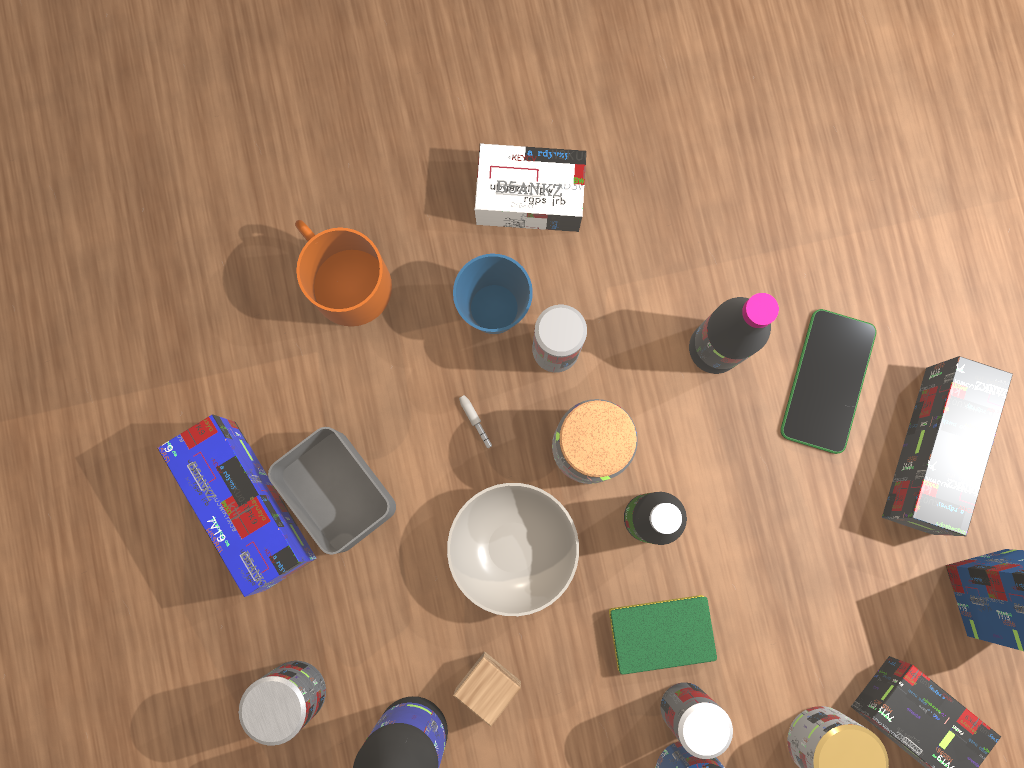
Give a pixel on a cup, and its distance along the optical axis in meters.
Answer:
[492,293], 1.219 meters

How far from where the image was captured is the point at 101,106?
49.21 inches

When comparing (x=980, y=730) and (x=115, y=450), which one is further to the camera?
(x=115, y=450)

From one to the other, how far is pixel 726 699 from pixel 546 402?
1.241ft

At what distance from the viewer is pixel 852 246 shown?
1.229 meters

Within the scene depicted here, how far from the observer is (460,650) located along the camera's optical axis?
1175 mm

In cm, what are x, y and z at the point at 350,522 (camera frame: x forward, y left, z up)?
(118.9, 17.9, -15.3)

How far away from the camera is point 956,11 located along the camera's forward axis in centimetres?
126.3

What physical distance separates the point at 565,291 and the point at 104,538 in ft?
1.912

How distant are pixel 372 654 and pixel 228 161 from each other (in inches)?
22.98

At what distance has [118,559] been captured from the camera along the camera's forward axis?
3.895 feet

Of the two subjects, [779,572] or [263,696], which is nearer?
[263,696]

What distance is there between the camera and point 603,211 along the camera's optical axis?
48.59 inches

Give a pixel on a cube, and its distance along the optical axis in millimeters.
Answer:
[487,689], 1121 millimeters

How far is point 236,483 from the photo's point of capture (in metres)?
1.103

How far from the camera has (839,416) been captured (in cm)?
119.7

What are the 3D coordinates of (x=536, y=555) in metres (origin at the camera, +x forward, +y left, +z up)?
(1.183, -0.027, -0.189)

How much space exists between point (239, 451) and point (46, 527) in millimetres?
253

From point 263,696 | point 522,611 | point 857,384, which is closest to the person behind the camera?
point 263,696
